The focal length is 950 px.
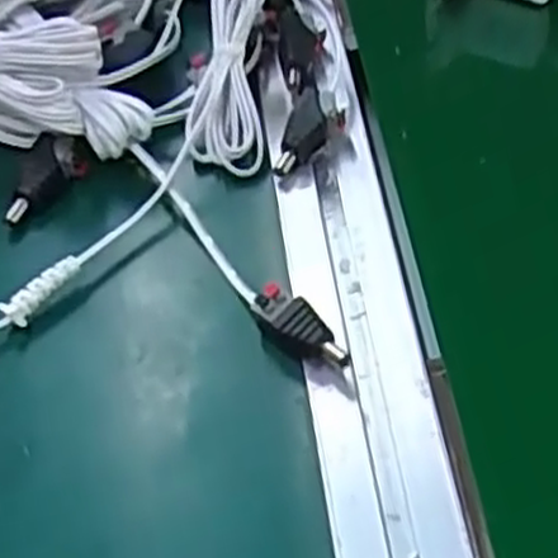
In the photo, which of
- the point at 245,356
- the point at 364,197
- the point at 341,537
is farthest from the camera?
the point at 364,197

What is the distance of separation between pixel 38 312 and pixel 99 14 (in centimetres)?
13.5

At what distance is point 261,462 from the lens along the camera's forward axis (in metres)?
0.295

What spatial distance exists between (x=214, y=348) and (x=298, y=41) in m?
0.154

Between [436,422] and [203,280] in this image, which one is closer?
[436,422]

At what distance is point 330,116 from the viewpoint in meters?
0.378

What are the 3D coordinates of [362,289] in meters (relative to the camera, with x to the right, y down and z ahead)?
(0.030, 0.004, 0.345)

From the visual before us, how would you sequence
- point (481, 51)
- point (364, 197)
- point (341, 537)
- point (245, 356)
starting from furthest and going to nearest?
point (481, 51)
point (364, 197)
point (245, 356)
point (341, 537)

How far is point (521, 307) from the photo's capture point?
0.527 m

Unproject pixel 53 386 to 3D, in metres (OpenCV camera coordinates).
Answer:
(-0.075, 0.036, 0.326)

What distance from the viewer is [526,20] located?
46.1 cm

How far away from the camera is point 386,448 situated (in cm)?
30.3

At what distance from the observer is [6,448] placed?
0.311 metres

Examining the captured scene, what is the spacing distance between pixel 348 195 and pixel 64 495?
15.8 centimetres

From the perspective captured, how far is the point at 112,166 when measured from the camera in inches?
14.64

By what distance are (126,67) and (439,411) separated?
184 millimetres

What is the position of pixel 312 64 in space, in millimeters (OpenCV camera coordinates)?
(15, -91, 409)

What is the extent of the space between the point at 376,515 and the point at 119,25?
0.223 metres

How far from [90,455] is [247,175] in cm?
13.0

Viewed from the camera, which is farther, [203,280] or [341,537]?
[203,280]

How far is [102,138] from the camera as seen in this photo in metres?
0.369

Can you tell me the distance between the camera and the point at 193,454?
11.80 inches

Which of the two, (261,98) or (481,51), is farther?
(481,51)
